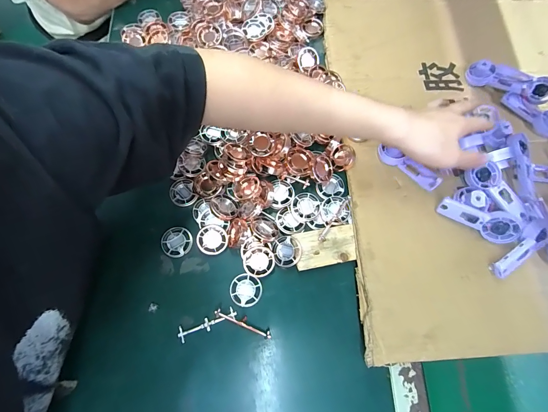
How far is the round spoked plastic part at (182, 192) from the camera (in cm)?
40.2
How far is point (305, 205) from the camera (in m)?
0.385
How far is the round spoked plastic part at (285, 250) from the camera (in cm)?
37.0
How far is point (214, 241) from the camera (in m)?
0.369
